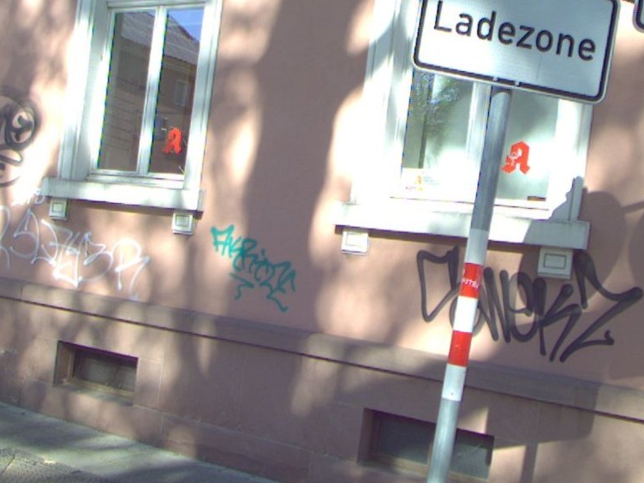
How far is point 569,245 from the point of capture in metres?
4.35

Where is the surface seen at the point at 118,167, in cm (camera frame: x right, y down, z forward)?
(-160, -55, 667)

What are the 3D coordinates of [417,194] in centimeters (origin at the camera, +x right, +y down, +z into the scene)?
(57, -26, 505)

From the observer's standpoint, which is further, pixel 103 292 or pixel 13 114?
pixel 13 114

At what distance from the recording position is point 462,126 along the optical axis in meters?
5.38

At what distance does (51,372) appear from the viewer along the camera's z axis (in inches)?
238

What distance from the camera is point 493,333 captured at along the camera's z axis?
456cm

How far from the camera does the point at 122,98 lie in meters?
6.62

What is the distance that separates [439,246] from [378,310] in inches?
19.9

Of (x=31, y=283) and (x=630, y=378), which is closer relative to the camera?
(x=630, y=378)

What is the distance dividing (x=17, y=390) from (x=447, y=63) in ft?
15.8

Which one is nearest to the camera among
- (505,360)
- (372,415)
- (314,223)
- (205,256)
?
(505,360)

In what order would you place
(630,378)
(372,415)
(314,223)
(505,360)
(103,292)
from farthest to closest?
(103,292)
(314,223)
(372,415)
(505,360)
(630,378)

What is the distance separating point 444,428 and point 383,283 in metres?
0.86

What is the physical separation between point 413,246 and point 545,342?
91 cm

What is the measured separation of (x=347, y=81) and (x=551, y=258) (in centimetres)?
162

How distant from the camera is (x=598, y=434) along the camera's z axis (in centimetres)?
416

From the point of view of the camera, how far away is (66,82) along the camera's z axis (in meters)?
6.36

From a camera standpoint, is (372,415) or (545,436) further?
(372,415)

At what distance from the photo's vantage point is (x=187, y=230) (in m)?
5.62

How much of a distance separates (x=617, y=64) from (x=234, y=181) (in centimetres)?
334

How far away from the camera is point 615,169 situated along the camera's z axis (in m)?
4.36

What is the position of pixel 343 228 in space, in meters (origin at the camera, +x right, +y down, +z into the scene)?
(0.13, -0.07, 5.00)
